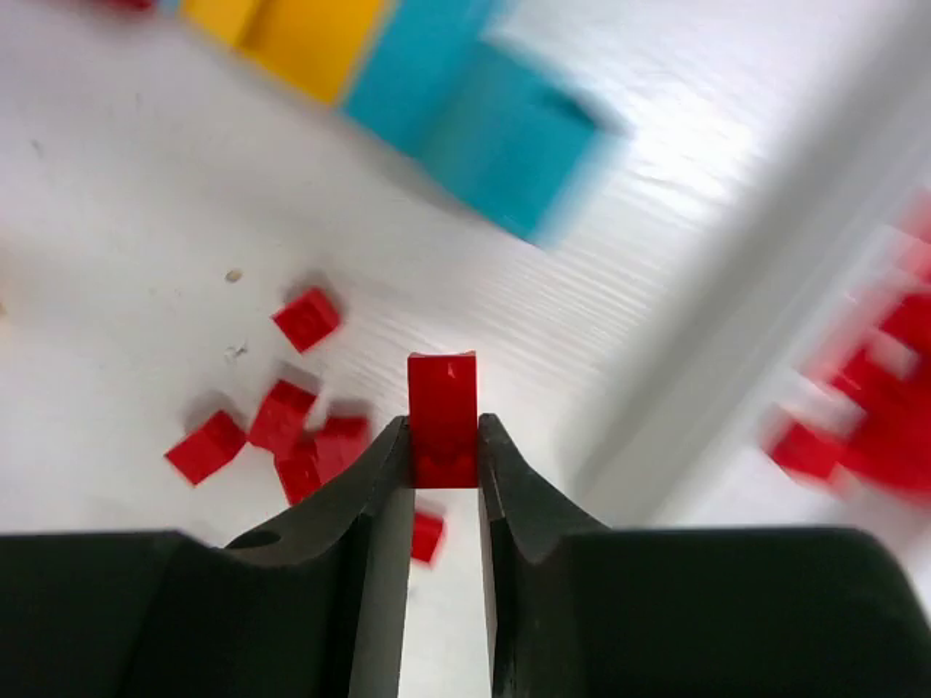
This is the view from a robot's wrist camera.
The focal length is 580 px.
For a two-finger grasp, how wide is the red block near (214, 444)?
=> ~0.014 meters
So how long's the red block near (214, 444)?
=> ~0.023 meters
